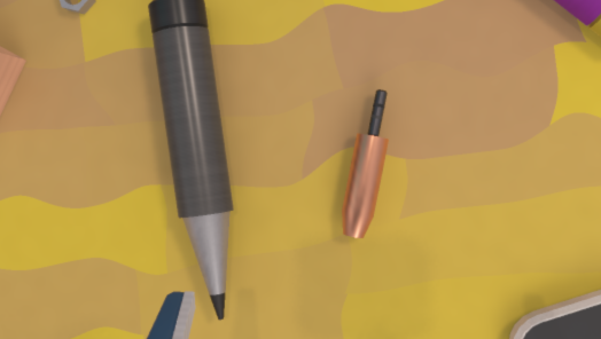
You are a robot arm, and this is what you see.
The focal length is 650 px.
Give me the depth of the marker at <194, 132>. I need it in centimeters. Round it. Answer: 19 cm
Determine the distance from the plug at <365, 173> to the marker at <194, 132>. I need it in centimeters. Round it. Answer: 5 cm
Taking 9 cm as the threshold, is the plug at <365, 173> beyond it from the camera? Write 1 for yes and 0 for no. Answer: 1
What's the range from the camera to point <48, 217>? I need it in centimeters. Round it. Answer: 21 cm
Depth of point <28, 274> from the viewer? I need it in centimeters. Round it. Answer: 22 cm
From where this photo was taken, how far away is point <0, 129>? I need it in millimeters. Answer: 215 mm
